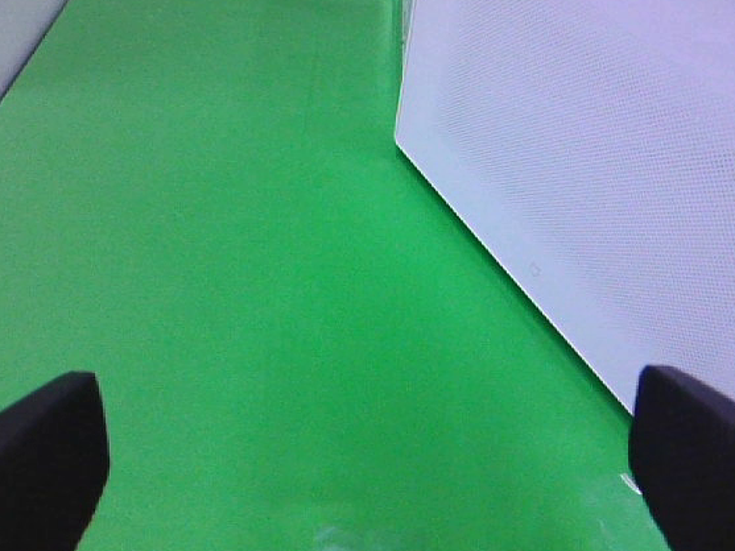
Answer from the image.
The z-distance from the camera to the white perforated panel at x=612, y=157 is 342mm.
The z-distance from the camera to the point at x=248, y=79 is 610mm.
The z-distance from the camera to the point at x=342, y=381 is 411mm.
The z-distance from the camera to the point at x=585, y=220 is 378mm.
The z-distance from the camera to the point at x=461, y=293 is 462mm.
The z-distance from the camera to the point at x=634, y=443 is 123mm.
